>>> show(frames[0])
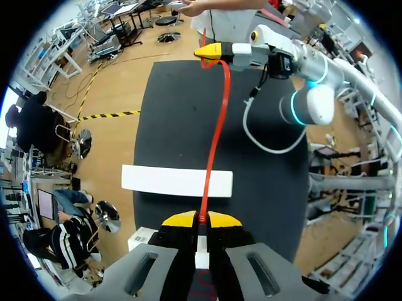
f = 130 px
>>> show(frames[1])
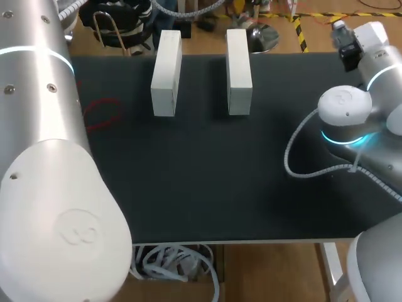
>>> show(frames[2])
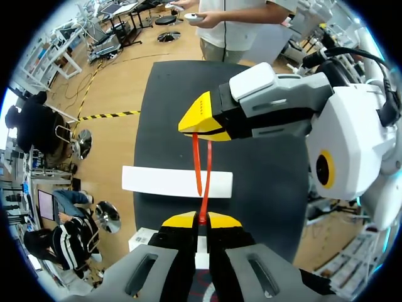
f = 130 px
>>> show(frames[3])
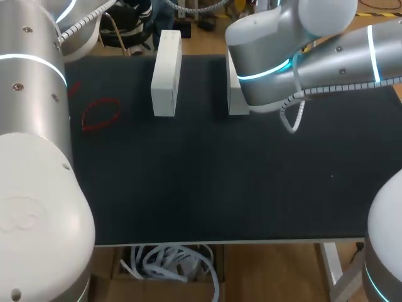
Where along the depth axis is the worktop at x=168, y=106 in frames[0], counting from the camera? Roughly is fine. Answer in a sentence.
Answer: In camera coordinates, the worktop at x=168, y=106 in frames[0] has a depth of 0.44m.
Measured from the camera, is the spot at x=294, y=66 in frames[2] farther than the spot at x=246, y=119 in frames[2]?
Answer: yep
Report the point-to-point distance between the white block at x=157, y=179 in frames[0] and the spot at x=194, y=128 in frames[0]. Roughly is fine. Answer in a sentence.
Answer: A string stretched from the white block at x=157, y=179 in frames[0] to the spot at x=194, y=128 in frames[0] would measure 0.21m.
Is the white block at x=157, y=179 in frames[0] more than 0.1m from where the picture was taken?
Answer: yep
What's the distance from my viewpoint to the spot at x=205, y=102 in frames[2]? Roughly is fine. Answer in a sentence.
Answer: From the look of it, the spot at x=205, y=102 in frames[2] is 0.10m from the camera.
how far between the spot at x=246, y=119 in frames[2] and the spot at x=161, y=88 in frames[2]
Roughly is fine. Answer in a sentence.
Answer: A straight line from the spot at x=246, y=119 in frames[2] to the spot at x=161, y=88 in frames[2] would be 0.46m long.
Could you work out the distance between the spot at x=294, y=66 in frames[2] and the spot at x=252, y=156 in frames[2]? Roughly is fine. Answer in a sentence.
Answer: The distance of the spot at x=294, y=66 in frames[2] from the spot at x=252, y=156 in frames[2] is about 2.30m.
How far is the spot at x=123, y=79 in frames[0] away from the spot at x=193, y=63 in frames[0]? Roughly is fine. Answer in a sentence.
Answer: The actual distance between the spot at x=123, y=79 in frames[0] and the spot at x=193, y=63 in frames[0] is close to 1.39m.
